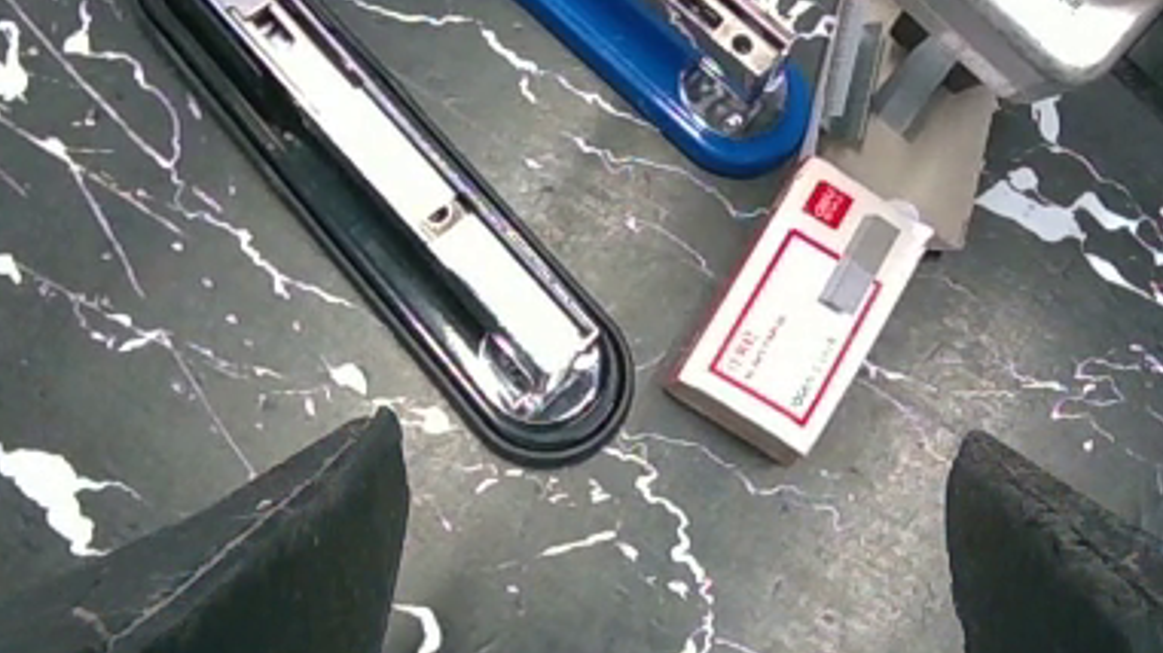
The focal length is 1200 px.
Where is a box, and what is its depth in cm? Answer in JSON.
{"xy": [770, 364], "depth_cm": 28.3}
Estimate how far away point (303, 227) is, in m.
0.288
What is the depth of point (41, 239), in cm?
27.7
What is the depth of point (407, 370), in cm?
28.4
